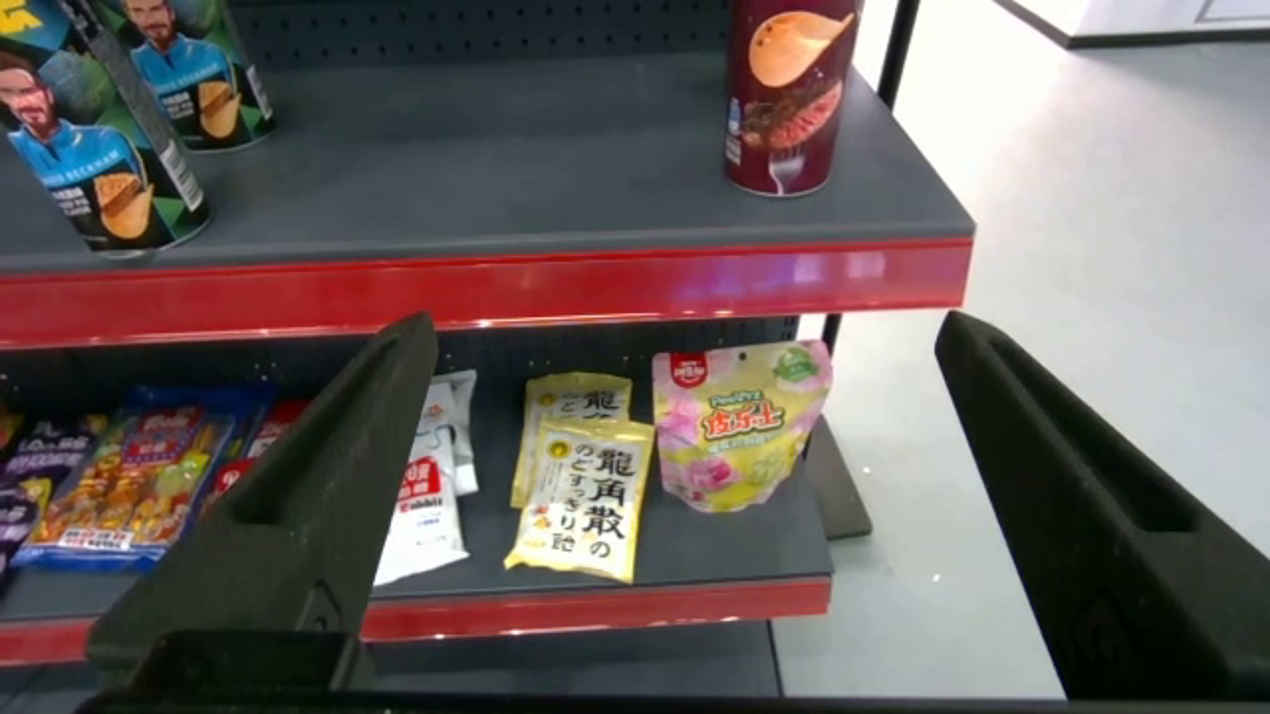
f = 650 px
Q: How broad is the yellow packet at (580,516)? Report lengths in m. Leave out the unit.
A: 0.123
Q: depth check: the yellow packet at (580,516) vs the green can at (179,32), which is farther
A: yellow packet
